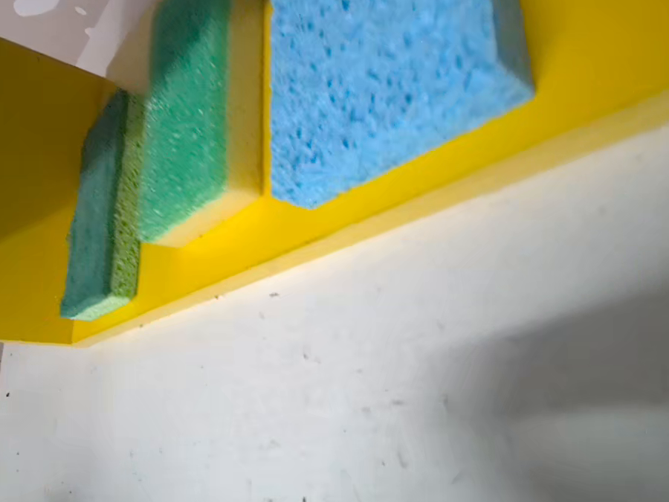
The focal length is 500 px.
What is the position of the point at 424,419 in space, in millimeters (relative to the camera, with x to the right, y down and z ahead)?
(23, 40, 128)

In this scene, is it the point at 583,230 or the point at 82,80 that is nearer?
the point at 583,230

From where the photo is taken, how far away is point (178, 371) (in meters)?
0.237

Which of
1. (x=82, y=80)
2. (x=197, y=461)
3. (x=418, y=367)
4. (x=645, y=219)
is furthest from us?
(x=82, y=80)

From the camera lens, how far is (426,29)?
114 millimetres

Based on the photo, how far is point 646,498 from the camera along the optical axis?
3.54 inches

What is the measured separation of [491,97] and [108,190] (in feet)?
0.737

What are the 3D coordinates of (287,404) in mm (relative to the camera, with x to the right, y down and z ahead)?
(-16, 49, 171)

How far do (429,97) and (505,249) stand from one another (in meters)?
0.038

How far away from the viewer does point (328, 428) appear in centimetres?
15.3

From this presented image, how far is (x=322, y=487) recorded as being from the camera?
151mm

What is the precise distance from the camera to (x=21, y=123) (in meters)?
0.337

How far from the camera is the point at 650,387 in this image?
0.093m

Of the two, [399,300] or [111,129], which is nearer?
[399,300]

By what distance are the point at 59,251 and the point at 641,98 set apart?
1.127 feet

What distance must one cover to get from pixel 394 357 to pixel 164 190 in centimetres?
11.8

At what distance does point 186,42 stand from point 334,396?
0.148 meters

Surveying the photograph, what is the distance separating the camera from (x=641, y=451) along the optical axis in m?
0.092

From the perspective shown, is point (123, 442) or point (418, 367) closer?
point (418, 367)

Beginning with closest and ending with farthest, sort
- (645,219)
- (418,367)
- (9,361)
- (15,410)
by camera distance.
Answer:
(645,219) < (418,367) < (15,410) < (9,361)

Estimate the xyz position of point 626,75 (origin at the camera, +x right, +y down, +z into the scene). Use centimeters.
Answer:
(5.4, -3.0, 9.4)

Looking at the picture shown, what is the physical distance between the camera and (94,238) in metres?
0.270

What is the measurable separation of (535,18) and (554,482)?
0.298 feet
